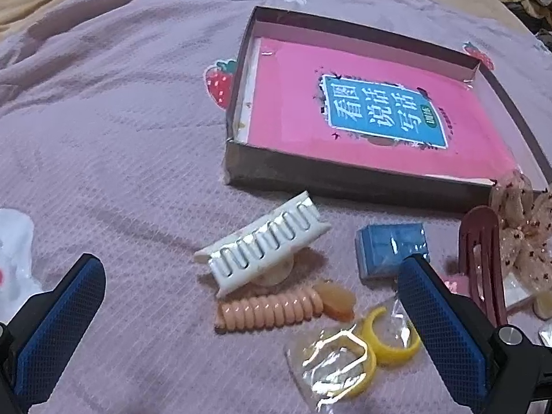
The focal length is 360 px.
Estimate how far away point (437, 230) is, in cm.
23.6
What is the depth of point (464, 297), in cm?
7.9
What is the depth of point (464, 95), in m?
0.379
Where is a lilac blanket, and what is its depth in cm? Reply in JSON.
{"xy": [83, 135], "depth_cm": 26.2}
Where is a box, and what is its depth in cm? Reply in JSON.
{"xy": [337, 109], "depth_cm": 31.5}
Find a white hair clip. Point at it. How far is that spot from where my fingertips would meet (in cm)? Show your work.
Where the fingertips would meet: at (247, 254), depth ≈ 13.1 cm
White hair clip: at (260, 251), depth ≈ 18.6 cm
Ahead = object depth − fingertip depth = 18.6 − 13.1 = 5.5 cm
Right of the fingertips ≈ 0.7 cm
Down from the fingertips ≈ 1.3 cm
Distance = √(ahead² + right² + down²) = √(5.5² + 0.7² + 1.3²) = 5.7 cm
